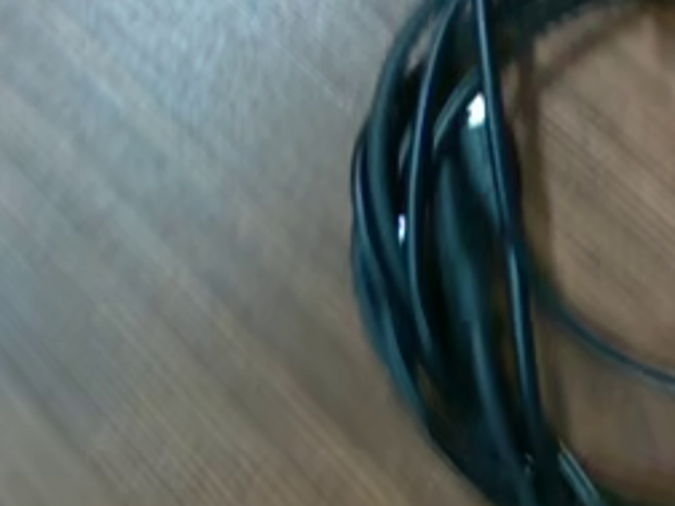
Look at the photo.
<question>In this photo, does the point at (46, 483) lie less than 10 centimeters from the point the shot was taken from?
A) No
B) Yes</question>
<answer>A) No</answer>
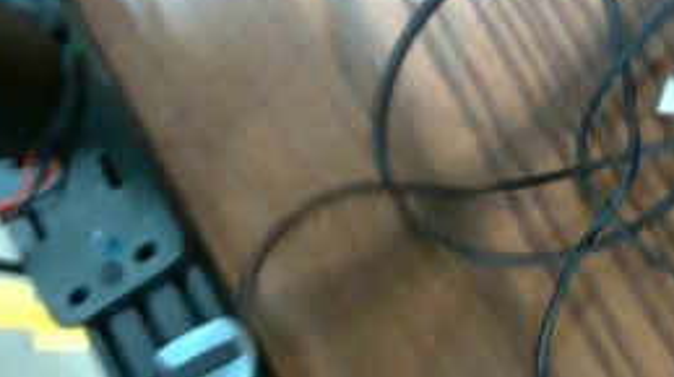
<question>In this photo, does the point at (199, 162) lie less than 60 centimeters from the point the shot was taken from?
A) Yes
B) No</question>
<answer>A) Yes</answer>
